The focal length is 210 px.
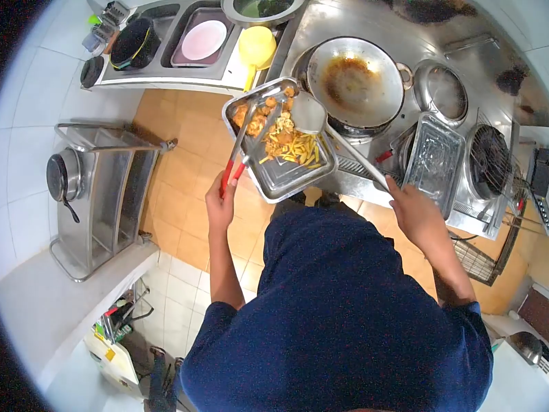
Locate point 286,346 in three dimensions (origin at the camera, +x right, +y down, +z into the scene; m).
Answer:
(0.012, 0.233, 0.296)

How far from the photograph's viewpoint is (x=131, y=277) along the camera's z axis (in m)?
1.265

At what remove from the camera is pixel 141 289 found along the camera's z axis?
5.652 feet

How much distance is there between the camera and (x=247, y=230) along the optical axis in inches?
58.66

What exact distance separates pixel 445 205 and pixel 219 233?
750 mm

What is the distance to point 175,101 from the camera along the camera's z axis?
1276 mm

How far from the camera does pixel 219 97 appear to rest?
1206 mm

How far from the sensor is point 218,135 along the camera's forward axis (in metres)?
1.305

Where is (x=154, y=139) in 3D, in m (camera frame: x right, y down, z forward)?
(-0.816, -0.433, 1.190)

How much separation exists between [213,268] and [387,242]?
423 millimetres

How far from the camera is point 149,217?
1.543 metres

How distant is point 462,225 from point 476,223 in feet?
0.446

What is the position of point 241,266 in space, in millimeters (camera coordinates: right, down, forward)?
(-254, 441, 1507)

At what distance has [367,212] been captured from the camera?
66.35 inches

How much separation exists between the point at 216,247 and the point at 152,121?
1.391m

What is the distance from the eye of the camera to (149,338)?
6.395ft
